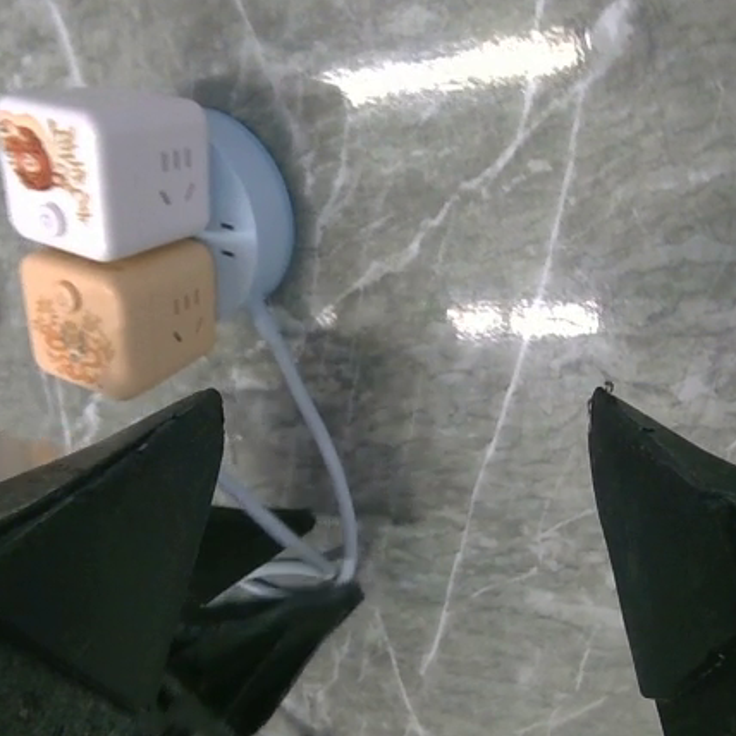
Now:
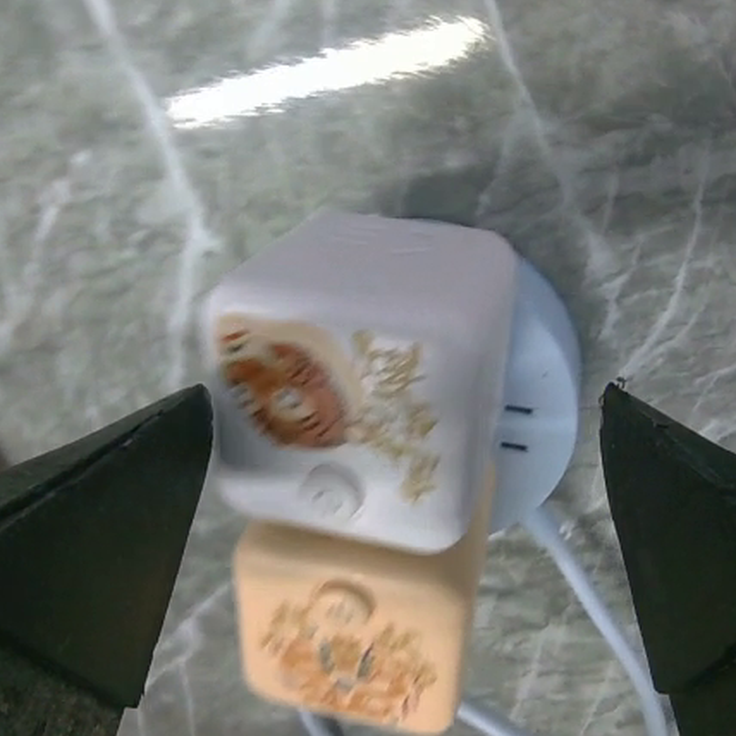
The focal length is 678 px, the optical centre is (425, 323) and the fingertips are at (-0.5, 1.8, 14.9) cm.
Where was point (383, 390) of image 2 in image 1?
[62, 153]
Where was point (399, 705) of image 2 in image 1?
[101, 374]
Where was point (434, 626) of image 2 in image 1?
[107, 314]
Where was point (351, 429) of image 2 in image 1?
[53, 177]
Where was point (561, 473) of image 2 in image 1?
[264, 281]
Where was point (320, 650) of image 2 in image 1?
[60, 332]
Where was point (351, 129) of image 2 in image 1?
[163, 48]
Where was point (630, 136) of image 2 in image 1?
[306, 55]
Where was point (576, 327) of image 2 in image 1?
[287, 186]
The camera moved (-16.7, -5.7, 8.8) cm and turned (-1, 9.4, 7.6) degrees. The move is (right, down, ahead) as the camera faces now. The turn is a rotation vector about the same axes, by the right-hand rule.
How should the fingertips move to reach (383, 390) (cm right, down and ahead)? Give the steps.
Match in image 1: (62, 153)
Lens distortion: small
With the camera's turn undone = (62, 153) rotated by (1, -9.4, -7.6) degrees = (-122, 183)
Disparity in x = -122 - 383 = -505 px
Pixels from centre = -122 - 425 = -547 px
Depth = (focal length × move right - pixels from centre × move ahead) / disparity = (678 × (-16.7) - (-547) × 8.8) / (-505) = (-11322.6 - (-4813.6)) / (-505) = -6509 / (-505) = 12.9 cm
Right of the camera = (x - centre x) × depth / focal length = (383 - 425) × 12.9 / 678 = -0.8 cm
Down from the camera = (y - centre y) × depth / focal length = (390 - 323) × 12.9 / 678 = 1.3 cm
Offset = (right, down, depth) - fingertips = (-0.8, 1.3, 12.9) - (-0.5, 1.8, 14.9) = (-0.3, -0.5, -2.0) cm
Between the fingers? no
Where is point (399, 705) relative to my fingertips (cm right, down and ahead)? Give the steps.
Match in image 1: (101, 374)
Lens distortion: small
With the camera's turn undone = (101, 374) rotated by (1, -9.4, -7.6) degrees = (-37, 421)
Disparity in x = -37 - 399 = -436 px
Pixels from centre = -37 - 425 = -462 px
Depth = (focal length × move right - pixels from centre × move ahead) / disparity = (678 × (-16.7) - (-462) × 8.8) / (-436) = (-11322.6 - (-4065.6)) / (-436) = -7257 / (-436) = 16.6 cm
Right of the camera ≈ -0.6 cm
Down from the camera ≈ 9.5 cm
Offset = (right, down, depth) - fingertips = (-0.6, 9.5, 16.6) - (-0.5, 1.8, 14.9) = (-0.1, 7.7, 1.7) cm
Between the fingers? no
